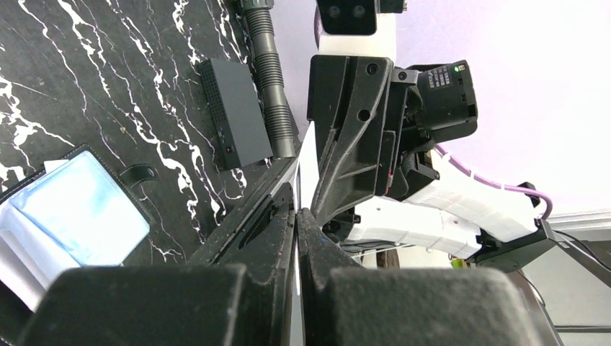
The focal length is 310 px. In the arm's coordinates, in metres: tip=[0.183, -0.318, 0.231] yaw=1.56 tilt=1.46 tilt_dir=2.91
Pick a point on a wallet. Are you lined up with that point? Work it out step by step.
Wallet: at (77, 221)
Where the gripper would land, going straight down: (54, 251)
Offset right in the image ≈ 0.011 m
Offset up in the image ≈ 0.027 m
Image right, in the arm's axes = (cos(yaw), sin(yaw)) = (cos(1.56), sin(1.56)) = (0.011, 1.000)
Image up, in the arm's axes = (-sin(yaw), cos(yaw)) = (-1.000, 0.011)
Move = offset right × image right + offset up × image up = 0.011 × (0.011, 1.000) + 0.027 × (-1.000, 0.011) = (-0.027, 0.011) m
Goal = tip + move = (0.183, -0.318) + (-0.027, 0.011) = (0.156, -0.307) m
Distance to move = √((-0.027)² + 0.011²) = 0.029 m
Lined up (within 0.02 m)? 0.029 ≥ 0.02, so no
